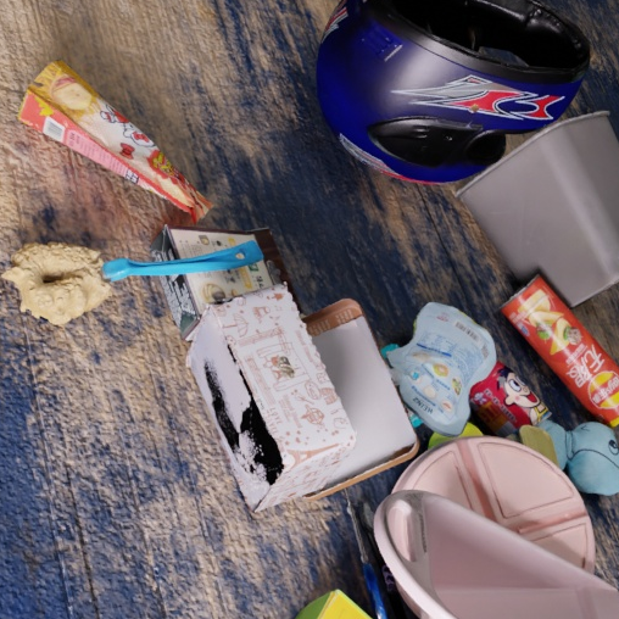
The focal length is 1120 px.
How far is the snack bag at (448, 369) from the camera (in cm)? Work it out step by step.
Edges: (480, 325), (412, 412)
True span parallel to the image plane ≈ 12.1 cm
Span in pixels = sqrt((480 - 412)^2 + (412 - 325)^2) = 110 px
Distance = focal length * true span / span in pixels = 1120 * 12.1 / 110 = 123.2 cm
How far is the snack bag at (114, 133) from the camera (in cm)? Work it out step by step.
Edges: (34, 79), (198, 221)
True span parallel to the image plane ≈ 21.9 cm
Span in pixels = sqrt((198 - 34)^2 + (221 - 79)^2) = 217 px
Distance = focal length * true span / span in pixels = 1120 * 21.9 / 217 = 113.0 cm
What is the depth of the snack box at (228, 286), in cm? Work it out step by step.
Edges: (162, 287), (276, 243)
True span parallel to the image plane ≈ 12.5 cm
Span in pixels = sqrt((276 - 162)^2 + (287 - 243)^2) = 122 px
Distance = focal length * true span / span in pixels = 1120 * 12.5 / 122 = 114.8 cm
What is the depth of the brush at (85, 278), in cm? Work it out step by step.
Edges: (9, 268), (257, 263)
True span parallel to the image plane ≈ 23.5 cm
Span in pixels = sqrt((257 - 9)^2 + (268 - 263)^2) = 248 px
Distance = focal length * true span / span in pixels = 1120 * 23.5 / 248 = 106.1 cm
